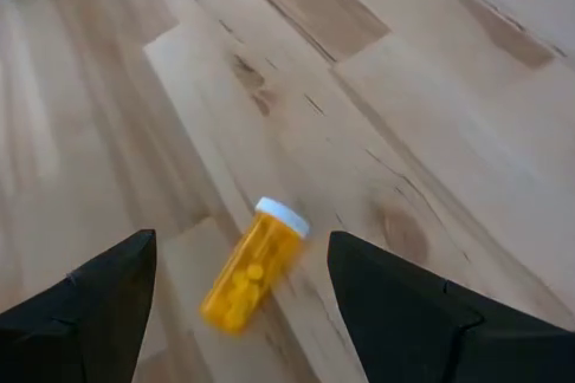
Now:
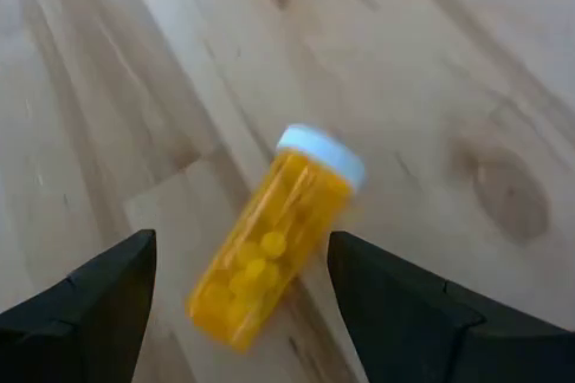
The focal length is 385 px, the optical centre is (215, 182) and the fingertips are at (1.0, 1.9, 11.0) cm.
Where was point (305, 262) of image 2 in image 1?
[274, 282]
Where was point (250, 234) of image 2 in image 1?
[238, 263]
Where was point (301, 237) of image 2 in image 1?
[272, 264]
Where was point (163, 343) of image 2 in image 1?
[184, 336]
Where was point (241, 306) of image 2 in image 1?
[235, 311]
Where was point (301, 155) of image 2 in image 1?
[269, 215]
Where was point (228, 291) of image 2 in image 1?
[227, 301]
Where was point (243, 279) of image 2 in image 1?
[235, 293]
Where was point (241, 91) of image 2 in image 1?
[237, 171]
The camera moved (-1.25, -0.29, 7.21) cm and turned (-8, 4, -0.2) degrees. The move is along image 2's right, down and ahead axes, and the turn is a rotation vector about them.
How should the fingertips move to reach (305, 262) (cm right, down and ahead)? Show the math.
Match in image 1: (274, 282)
Lens distortion: small
Corrected for the turn = (274, 282) rotated by (8, -4, 0.2) degrees = (245, 226)
Shift in x = 245 - 305 = -60 px
Pixels from centre = 245 - 215 = 30 px
Depth = (focal length * move right - pixels from centre * move ahead) / shift = (385 * (-1.25) - 30 * 7.21) / (-60) = (-481.25 - 216.3) / (-60) = -697.55 / (-60) = 11.6 cm
Right of the camera = (x - centre x) * depth / focal length = (305 - 215) * 11.6 / 385 = 2.7 cm
Down from the camera = (y - centre y) * depth / focal length = (262 - 182) * 11.6 / 385 = 2.4 cm
Offset = (right, down, depth) - fingertips = (2.7, 2.4, 11.6) - (1.0, 1.9, 11.0) = (1.7, 0.5, 0.6) cm
Would the fingertips close on that exact spot? yes
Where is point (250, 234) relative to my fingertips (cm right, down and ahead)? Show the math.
Match in image 1: (238, 263)
Lens distortion: small
Corrected for the turn = (238, 263) rotated by (8, -4, 0.2) degrees = (211, 208)
Shift in x = 211 - 250 = -39 px
Pixels from centre = 211 - 215 = -4 px
Depth = (focal length * move right - pixels from centre * move ahead) / shift = (385 * (-1.25) - (-4) * 7.21) / (-39) = (-481.25 - (-28.84)) / (-39) = -452.41 / (-39) = 11.6 cm
Right of the camera = (x - centre x) * depth / focal length = (250 - 215) * 11.6 / 385 = 1.1 cm
Down from the camera = (y - centre y) * depth / focal length = (234 - 182) * 11.6 / 385 = 1.6 cm
Offset = (right, down, depth) - fingertips = (1.1, 1.6, 11.6) - (1.0, 1.9, 11.0) = (0.1, -0.3, 0.6) cm
Would the fingertips close on that exact spot? maybe
